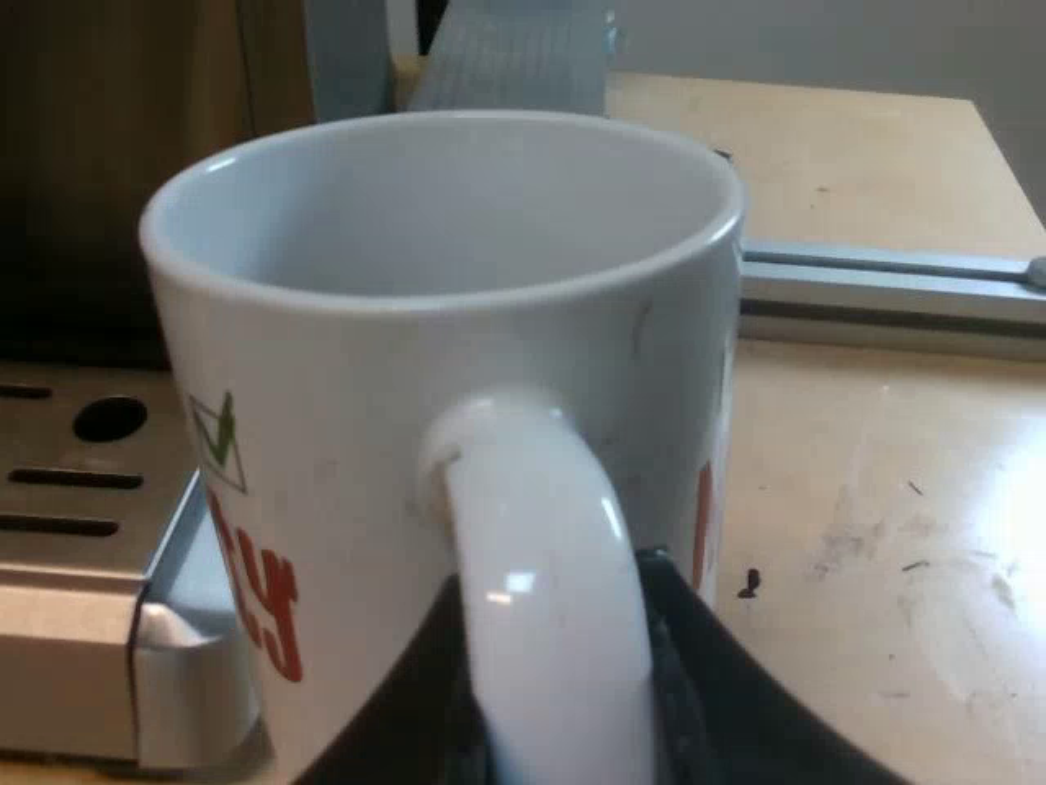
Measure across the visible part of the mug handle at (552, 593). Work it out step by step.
True span ≈ 1.6 cm
Edge pixels: (464, 616), (636, 572)
Span in pixels = √((636 - 464)² + (616 - 572)²) = 178 px
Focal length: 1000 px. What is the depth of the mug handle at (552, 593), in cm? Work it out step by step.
Depth = focal length · true span / span in pixels = 1000 · 1.6 / 178 = 9.0 cm
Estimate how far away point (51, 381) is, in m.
0.285
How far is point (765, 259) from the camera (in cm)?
40.8
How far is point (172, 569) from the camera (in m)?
0.237
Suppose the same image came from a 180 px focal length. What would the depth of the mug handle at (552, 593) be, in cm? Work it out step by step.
Depth = focal length · true span / span in pixels = 180 · 1.6 / 178 = 1.6 cm
